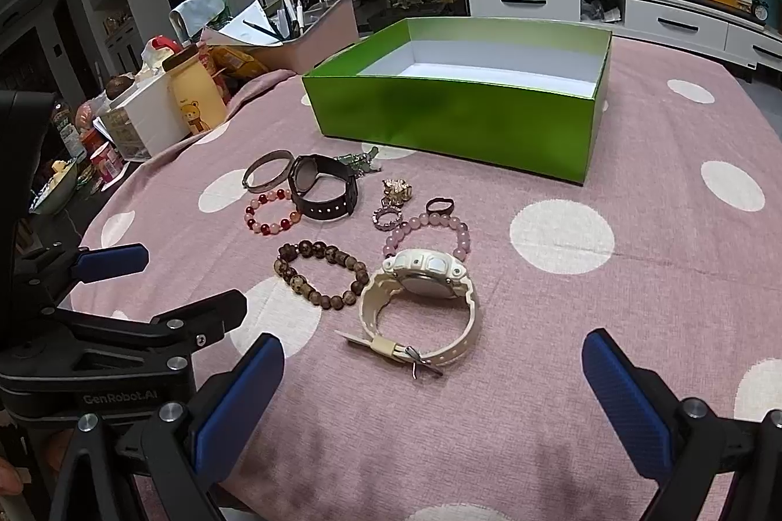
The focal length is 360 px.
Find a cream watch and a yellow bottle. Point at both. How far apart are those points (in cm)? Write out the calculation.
Cream watch: pixel (425, 272), depth ≈ 18.3 cm
Yellow bottle: pixel (202, 107), depth ≈ 43.9 cm
Offset in the image plane ≈ 40.9 cm
Depth offset = 43.9 - 18.3 = 25.6 cm
Distance = √(offset in the image plane² + depth offset²) = √(40.9² + 25.6²) = 48.3 cm
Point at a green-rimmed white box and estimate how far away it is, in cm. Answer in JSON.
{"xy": [505, 92], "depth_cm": 23.6}
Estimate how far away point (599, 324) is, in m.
0.184
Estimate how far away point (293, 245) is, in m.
0.252
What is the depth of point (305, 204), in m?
0.266
